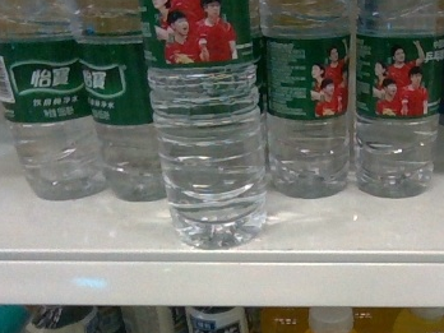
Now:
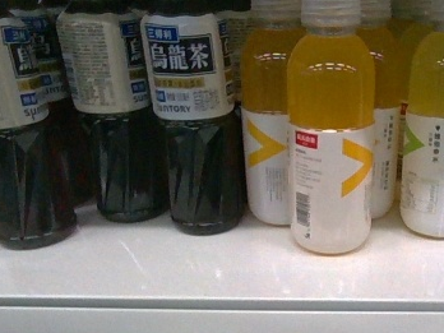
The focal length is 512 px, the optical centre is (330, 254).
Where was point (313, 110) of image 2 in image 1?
out of view
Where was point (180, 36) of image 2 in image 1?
[217, 327]
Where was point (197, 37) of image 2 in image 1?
[229, 325]
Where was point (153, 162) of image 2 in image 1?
out of view
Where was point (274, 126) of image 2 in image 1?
out of view
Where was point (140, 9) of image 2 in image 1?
hidden
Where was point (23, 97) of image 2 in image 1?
out of view
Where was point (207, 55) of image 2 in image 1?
out of view
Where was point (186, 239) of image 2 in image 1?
out of view
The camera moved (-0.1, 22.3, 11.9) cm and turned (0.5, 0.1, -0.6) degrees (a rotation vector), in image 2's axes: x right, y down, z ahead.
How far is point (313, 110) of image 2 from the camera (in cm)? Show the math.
In image 1: out of view, so can't triangulate
Depth by eye ≈ 34.7 cm
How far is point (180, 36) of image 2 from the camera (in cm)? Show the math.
In image 1: (217, 327)
Lens distortion: small
With the camera's turn undone = (217, 327) rotated by (-0.5, -0.1, 0.6) degrees = (215, 330)
Shift in y = 330 - 36 = 294 px
Pixels from centre = 330 - 254 = 76 px
Depth = (focal length * move down - pixels from centre * move ahead) / shift = (512 * 22.3 - 76 * 11.9) / 294 = (11417.6 - 904.4) / 294 = 10513.2 / 294 = 35.8 cm
